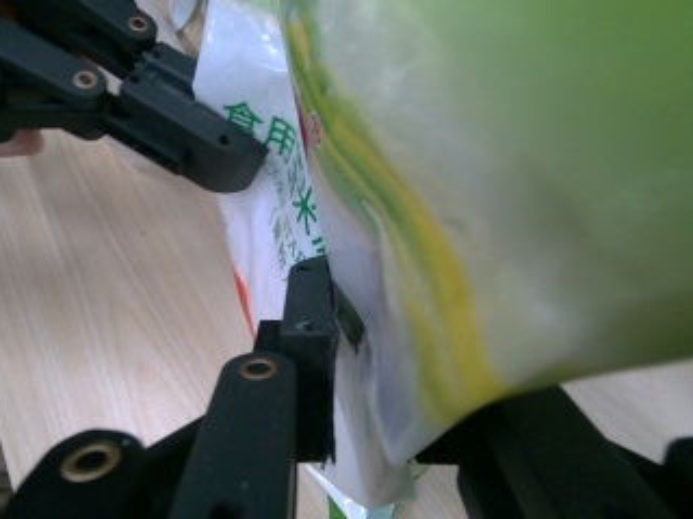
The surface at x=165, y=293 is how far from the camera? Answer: ~0.226 metres
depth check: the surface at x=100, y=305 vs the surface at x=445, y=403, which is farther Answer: the surface at x=100, y=305
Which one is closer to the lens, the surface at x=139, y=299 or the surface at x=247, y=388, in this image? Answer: the surface at x=247, y=388
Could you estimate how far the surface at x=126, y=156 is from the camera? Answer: ~0.265 metres
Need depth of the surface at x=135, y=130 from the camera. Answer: ~0.124 metres
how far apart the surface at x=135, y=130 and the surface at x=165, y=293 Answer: ~0.118 metres
